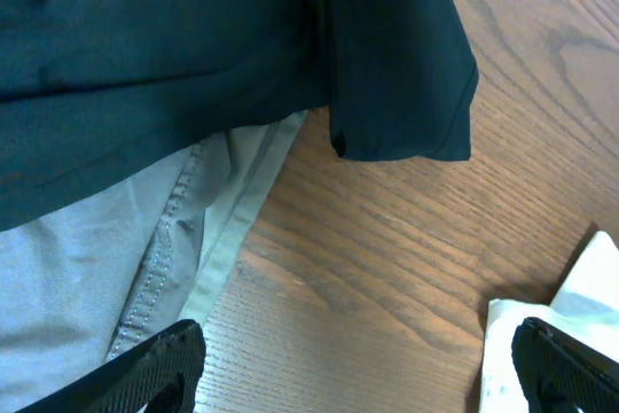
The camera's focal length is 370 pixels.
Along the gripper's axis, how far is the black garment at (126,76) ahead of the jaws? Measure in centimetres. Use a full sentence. The approach depth from the fingertips to the black garment at (126,76) is about 9.5 cm.
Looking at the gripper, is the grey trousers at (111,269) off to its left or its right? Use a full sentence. Relative to my fingers, the grey trousers at (111,269) is on my left.
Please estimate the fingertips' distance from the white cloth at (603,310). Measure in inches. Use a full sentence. Measured from the fingertips, the white cloth at (603,310) is 11.2 in away.
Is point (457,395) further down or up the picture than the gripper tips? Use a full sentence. In the picture, point (457,395) appears further down.
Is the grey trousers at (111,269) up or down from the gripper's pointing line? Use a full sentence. In the end effector's frame, the vertical direction toward the grey trousers at (111,269) is down.
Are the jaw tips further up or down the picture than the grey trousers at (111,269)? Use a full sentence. The jaw tips are further down in the picture.
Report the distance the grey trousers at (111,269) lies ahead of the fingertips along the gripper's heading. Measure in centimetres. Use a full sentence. Only counting the approach direction, the grey trousers at (111,269) is forward of the fingertip plane by 6.8 cm.
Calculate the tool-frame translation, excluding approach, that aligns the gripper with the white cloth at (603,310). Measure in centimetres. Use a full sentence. The in-plane displacement from the gripper axis to the white cloth at (603,310) amounts to 19.5 cm right and 13.3 cm down.
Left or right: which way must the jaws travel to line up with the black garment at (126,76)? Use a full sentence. Compared with the jaws, the black garment at (126,76) is off to the left.
